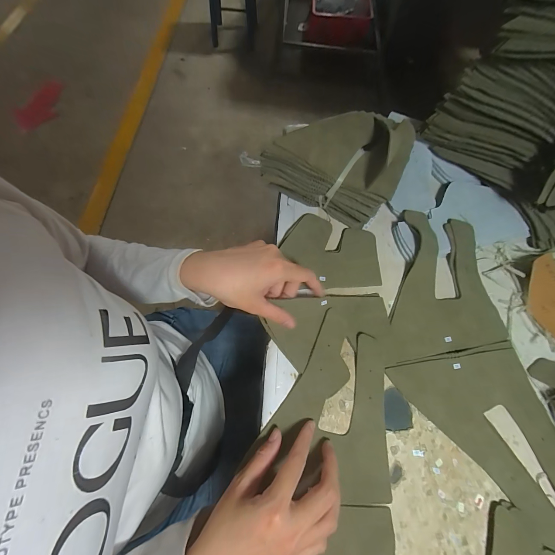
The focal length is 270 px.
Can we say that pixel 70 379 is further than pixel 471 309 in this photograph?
No

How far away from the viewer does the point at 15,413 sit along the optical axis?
0.445 ft

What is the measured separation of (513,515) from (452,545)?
0.066 metres

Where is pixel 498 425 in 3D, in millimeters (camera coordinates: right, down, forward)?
(236, 158, 291)

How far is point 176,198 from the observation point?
1.539 metres

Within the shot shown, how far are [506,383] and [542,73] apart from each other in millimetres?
327

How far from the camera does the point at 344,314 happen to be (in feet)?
1.051

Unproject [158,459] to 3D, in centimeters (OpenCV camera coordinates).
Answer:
(-11.7, 17.8, 26.3)

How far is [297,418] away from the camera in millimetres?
282

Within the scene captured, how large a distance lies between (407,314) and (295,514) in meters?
0.235

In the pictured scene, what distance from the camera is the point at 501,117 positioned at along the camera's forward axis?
315mm

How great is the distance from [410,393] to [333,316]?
0.386 ft

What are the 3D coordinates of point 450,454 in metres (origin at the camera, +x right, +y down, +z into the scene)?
(0.179, 0.184, 0.282)

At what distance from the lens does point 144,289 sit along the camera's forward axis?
0.294 m

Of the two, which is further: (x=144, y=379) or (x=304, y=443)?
(x=304, y=443)

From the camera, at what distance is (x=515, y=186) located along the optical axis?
1.178ft

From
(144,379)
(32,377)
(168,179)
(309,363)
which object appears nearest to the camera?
(32,377)

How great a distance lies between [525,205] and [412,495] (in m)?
0.384

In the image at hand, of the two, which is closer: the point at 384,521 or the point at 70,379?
the point at 70,379

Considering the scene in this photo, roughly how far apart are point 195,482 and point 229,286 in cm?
26.6

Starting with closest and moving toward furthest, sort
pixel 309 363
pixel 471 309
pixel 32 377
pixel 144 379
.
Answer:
pixel 32 377
pixel 144 379
pixel 309 363
pixel 471 309

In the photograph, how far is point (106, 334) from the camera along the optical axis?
183 mm

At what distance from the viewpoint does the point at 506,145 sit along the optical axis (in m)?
0.333
